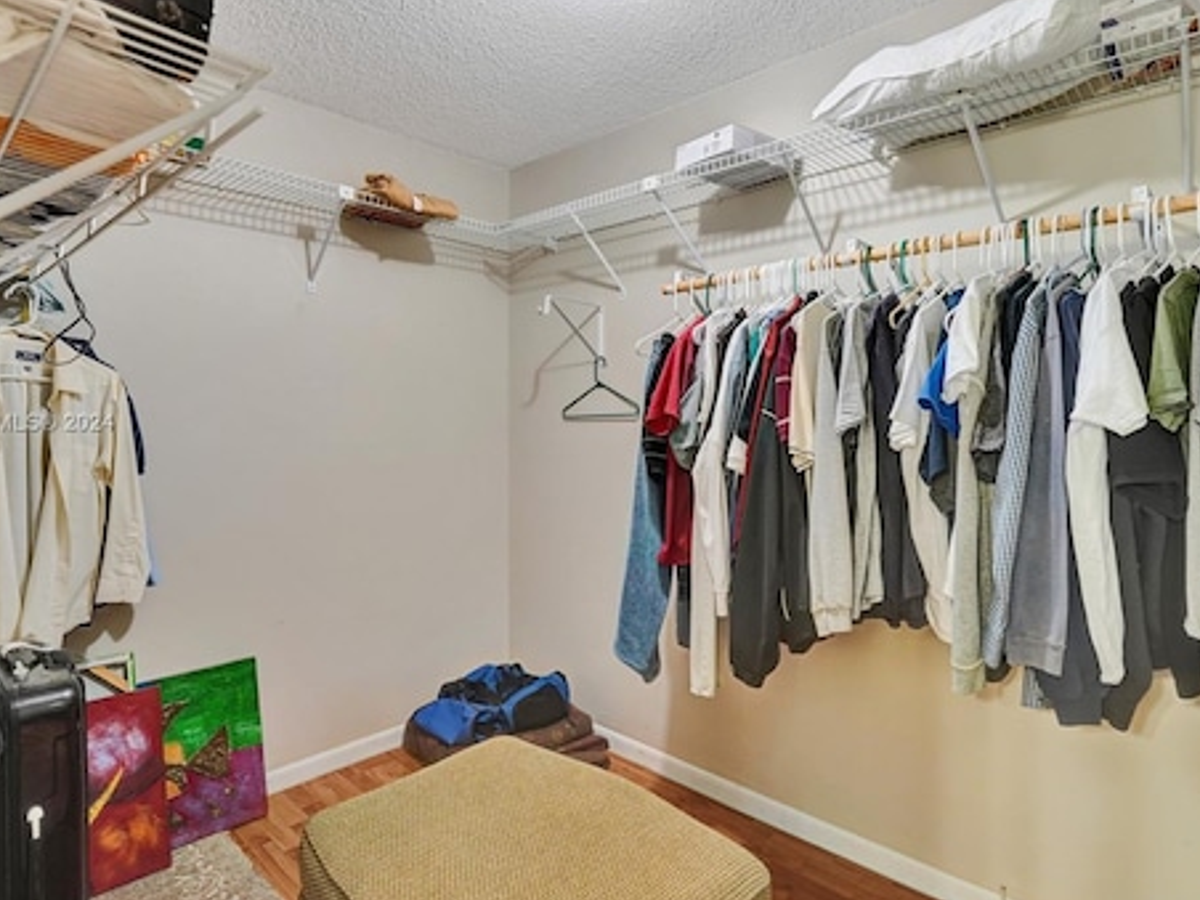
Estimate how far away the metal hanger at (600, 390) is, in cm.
286.0
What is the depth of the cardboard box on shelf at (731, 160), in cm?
214.1
